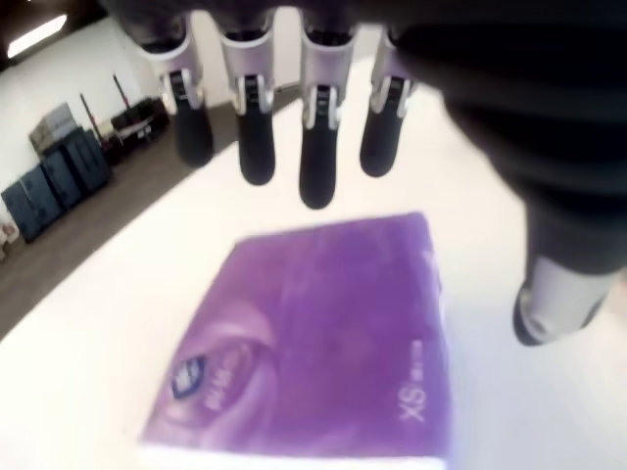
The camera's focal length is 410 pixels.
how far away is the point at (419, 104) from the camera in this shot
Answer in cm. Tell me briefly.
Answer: Around 54.1 cm.
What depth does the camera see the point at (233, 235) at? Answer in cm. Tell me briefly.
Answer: Estimated at 42.6 cm.
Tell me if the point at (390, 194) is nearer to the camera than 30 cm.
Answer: no
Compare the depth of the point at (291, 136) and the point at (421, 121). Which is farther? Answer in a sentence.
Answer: The point at (291, 136) is the farther one.
